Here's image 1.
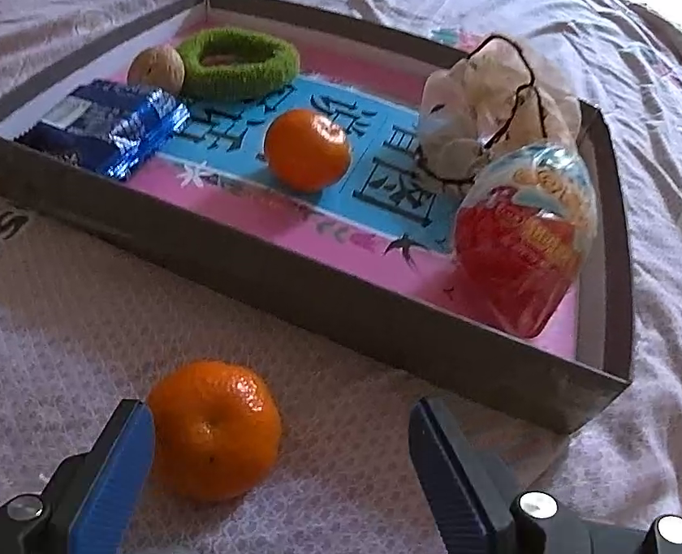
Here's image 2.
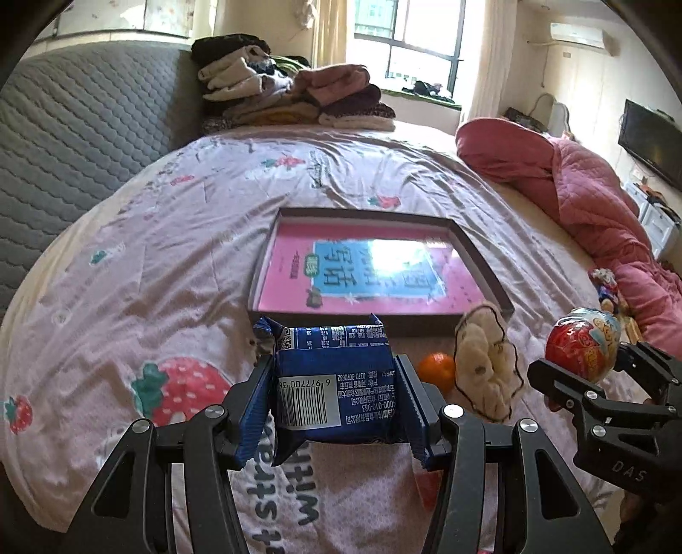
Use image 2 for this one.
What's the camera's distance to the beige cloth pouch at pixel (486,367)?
approx. 18.3 cm
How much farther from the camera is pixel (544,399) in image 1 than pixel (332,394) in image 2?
6.1 cm
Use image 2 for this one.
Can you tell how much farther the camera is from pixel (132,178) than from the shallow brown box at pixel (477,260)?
approx. 23.2 cm
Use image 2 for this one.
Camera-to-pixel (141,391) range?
approx. 18.6 cm
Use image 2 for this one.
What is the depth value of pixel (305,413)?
approx. 9.4 cm
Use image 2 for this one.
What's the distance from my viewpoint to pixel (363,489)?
approx. 16.0 cm
